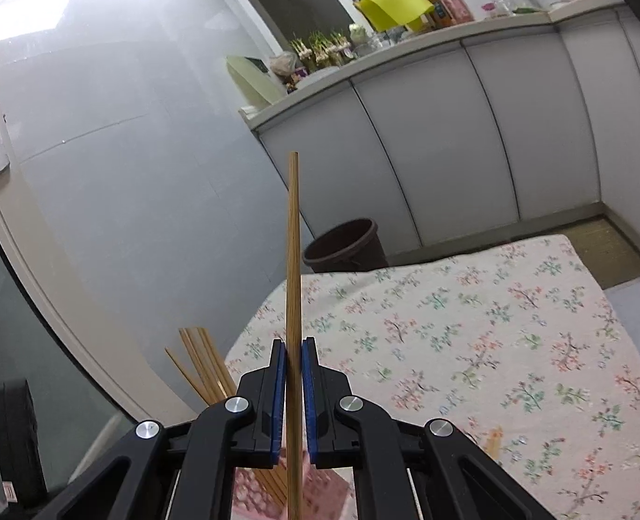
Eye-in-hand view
what is distance between pixel (495, 78) and the holder at pixel (323, 506)
Give it in millimetres.
Answer: 1060 millimetres
Straight-line distance, pixel (372, 49) to pixel (140, 260) in millimetres?
Answer: 1415 millimetres
Checking: how far is the holder at pixel (323, 506) from my camera right now in millimetres?
Answer: 186 millimetres
Is pixel (78, 260) further away from the camera than pixel (389, 108)? Yes or no?
Answer: no
Check whether the distance from the camera to pixel (506, 217) exceeds 500 millimetres. Yes or no?
Answer: yes
